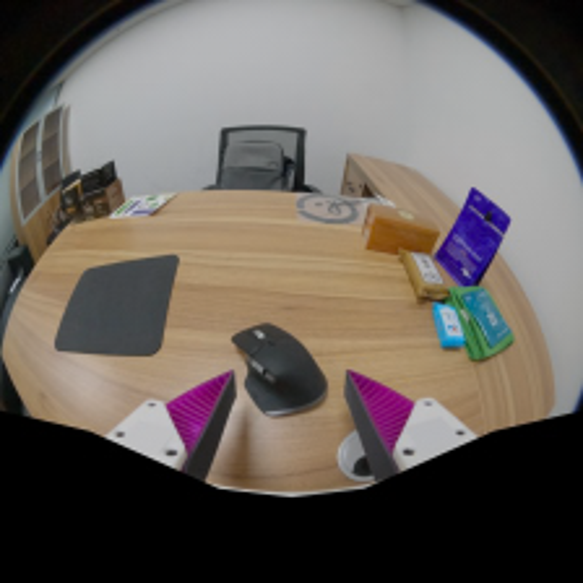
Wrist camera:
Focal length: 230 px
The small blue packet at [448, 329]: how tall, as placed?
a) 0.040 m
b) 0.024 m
b
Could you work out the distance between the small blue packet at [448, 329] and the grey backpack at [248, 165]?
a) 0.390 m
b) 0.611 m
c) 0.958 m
c
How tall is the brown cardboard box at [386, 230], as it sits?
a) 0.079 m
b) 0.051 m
a
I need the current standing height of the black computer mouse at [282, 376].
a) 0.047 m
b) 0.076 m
a
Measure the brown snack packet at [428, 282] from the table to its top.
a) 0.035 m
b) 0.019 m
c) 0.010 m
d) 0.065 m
a
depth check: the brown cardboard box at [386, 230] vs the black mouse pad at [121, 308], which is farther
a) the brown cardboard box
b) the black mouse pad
a
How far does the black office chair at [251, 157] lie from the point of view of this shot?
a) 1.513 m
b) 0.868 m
b
